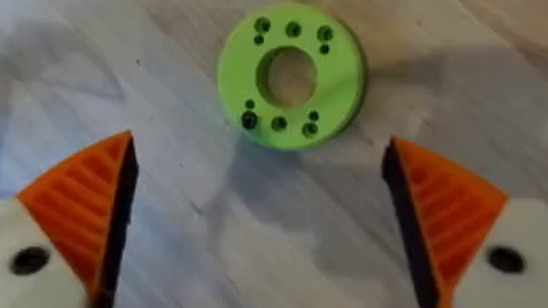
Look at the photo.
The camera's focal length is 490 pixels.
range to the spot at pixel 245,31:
29.1 centimetres
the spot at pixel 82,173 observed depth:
16.8 centimetres
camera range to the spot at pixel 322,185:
31.1 centimetres
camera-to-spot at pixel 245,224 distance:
32.8 centimetres
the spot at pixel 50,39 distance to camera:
34.6 centimetres
